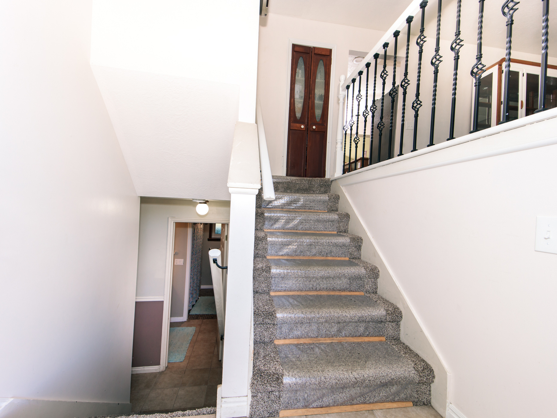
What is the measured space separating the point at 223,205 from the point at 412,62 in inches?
132

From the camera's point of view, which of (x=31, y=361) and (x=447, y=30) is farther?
(x=447, y=30)

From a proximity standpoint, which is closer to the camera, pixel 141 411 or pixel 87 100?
pixel 87 100

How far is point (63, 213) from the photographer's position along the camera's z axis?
4.24ft

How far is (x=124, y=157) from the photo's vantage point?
2.10m

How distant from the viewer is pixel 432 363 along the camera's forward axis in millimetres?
1305

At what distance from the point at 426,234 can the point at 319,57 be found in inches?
122

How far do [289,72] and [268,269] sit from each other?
287 centimetres

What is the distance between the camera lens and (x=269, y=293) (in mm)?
1719

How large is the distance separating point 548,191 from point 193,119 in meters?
1.91

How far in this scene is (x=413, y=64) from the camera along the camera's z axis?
371cm

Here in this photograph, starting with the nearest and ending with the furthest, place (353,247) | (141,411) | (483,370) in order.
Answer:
(483,370) → (353,247) → (141,411)

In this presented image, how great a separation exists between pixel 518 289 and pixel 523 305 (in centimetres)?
5

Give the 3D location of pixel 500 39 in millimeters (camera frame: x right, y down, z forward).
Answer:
(2802, -2134, 3300)

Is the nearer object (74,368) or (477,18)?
(74,368)

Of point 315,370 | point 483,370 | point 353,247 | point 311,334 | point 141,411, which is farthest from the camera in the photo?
point 141,411

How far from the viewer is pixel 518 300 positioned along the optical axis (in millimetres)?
942

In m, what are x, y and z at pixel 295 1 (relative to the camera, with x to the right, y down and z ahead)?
(0.20, -2.51, 3.13)

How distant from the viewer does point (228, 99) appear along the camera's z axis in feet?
5.82

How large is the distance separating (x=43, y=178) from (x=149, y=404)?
120 inches

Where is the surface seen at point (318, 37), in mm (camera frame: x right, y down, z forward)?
(538, -2315, 3491)

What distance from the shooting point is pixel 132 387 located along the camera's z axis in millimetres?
3204

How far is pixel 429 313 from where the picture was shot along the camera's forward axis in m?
1.35
